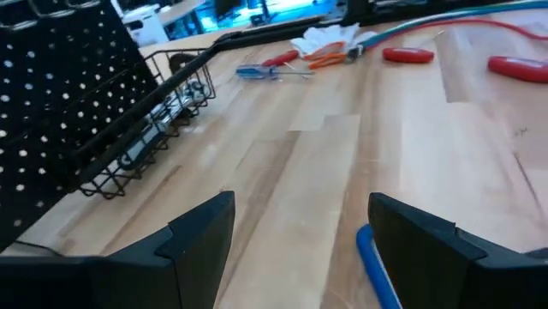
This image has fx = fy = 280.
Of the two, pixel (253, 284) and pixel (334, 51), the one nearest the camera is pixel (253, 284).
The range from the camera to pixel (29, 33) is 12 inches.
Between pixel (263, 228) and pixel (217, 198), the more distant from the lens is pixel (263, 228).
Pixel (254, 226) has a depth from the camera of 10 inches.
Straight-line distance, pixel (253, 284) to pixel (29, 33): 14 inches.
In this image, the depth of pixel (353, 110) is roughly 14 inches.
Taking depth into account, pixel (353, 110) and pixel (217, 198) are 12 inches apart.
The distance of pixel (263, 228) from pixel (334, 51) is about 15 inches.
